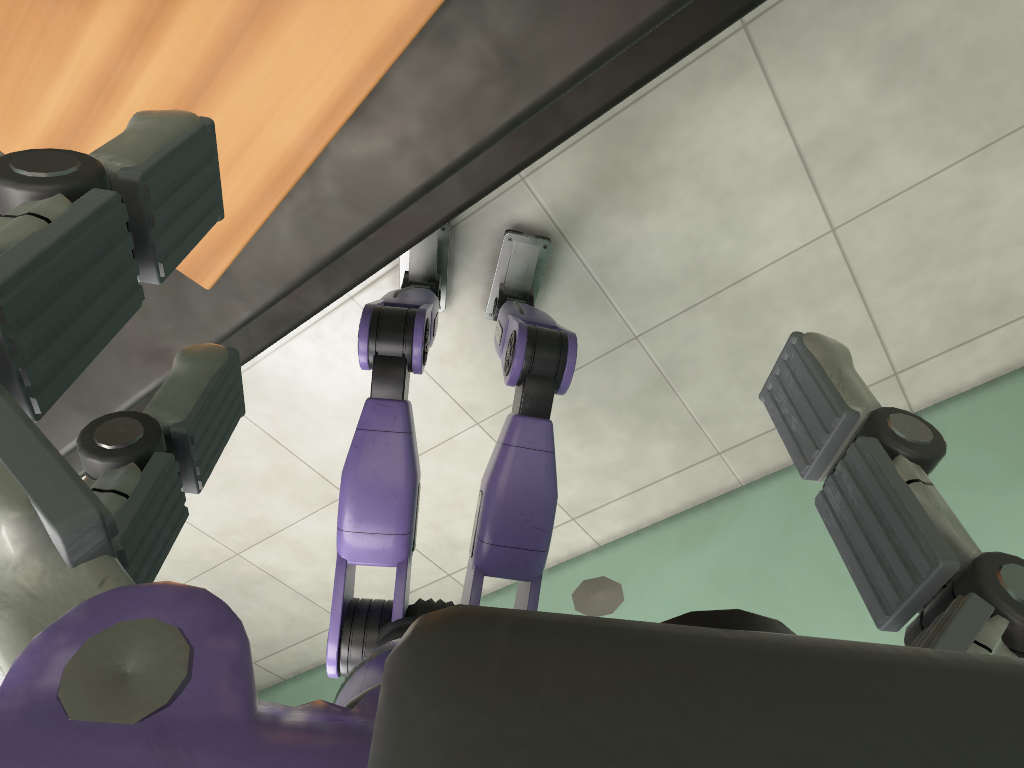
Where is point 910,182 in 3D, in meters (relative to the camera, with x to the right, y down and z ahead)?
(0.764, -0.387, 1.255)

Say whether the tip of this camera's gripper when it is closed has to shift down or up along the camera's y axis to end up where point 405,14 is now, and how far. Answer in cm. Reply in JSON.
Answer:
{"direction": "up", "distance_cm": 20.0}

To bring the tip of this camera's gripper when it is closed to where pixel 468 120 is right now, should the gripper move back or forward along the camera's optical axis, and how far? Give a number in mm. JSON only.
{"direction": "forward", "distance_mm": 272}

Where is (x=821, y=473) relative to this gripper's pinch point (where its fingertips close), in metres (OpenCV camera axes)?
(0.066, 0.033, -0.012)

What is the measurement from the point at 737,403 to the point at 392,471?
102.3cm

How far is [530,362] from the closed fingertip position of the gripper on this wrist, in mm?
749

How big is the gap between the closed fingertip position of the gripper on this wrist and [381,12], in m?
0.31

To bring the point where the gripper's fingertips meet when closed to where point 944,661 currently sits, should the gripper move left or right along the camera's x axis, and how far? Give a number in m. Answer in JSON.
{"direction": "right", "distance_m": 0.017}

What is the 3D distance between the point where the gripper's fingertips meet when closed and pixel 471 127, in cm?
31.6

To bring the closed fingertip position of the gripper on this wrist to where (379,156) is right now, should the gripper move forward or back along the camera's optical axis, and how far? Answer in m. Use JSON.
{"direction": "forward", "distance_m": 0.286}

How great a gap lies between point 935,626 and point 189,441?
137mm

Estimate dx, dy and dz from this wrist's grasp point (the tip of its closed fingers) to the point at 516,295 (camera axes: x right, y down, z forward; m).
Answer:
(0.008, -0.167, 1.183)

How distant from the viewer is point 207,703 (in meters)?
0.04

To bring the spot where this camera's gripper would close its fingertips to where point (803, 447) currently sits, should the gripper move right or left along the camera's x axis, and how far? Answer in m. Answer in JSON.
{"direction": "right", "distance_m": 0.063}

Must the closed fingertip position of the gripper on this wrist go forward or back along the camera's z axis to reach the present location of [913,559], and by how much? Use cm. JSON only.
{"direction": "back", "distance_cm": 4.6}

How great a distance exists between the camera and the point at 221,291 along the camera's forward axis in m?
0.50

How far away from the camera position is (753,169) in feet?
4.06

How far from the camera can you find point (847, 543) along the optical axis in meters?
0.12

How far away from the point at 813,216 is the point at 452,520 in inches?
47.12

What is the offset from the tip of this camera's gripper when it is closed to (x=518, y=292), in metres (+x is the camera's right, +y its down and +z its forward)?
(0.013, -0.174, 1.191)
